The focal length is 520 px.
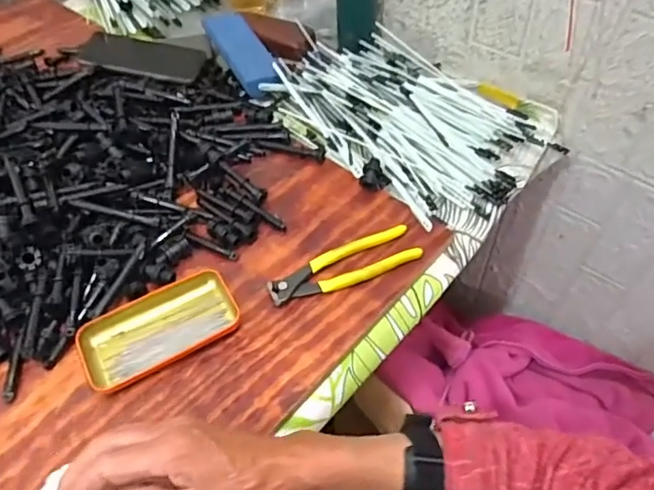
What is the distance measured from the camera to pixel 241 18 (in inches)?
32.33

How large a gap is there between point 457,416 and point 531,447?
0.055 m

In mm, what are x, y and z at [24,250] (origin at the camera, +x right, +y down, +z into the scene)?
(-309, 6, 542)

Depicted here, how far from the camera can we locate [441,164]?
2.050 ft

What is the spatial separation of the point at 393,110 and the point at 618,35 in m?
0.273

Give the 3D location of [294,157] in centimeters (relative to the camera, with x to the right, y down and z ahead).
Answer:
(-4.1, -11.5, 67.8)

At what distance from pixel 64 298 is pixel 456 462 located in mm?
395

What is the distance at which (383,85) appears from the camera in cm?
68.7

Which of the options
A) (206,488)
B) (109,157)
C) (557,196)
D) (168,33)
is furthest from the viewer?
(168,33)

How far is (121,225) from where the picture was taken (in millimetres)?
580

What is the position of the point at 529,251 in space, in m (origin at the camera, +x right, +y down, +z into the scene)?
(0.368, 0.012, 0.923)

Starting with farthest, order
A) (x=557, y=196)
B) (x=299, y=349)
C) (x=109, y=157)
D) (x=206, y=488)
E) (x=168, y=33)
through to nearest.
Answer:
(x=168, y=33) > (x=557, y=196) > (x=109, y=157) > (x=299, y=349) > (x=206, y=488)

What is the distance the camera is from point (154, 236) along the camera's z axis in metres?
0.588

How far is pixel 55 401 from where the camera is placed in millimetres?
483

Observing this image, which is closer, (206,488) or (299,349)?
(206,488)

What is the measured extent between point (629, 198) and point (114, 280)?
0.672 m

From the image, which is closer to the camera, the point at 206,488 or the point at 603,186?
the point at 206,488

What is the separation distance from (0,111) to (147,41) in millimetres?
289

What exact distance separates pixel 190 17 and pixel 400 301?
2.269ft

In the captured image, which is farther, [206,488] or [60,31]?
[60,31]

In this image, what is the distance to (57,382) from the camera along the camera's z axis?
493mm

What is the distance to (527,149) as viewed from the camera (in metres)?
0.680

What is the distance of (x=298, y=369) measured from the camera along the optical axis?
492 millimetres
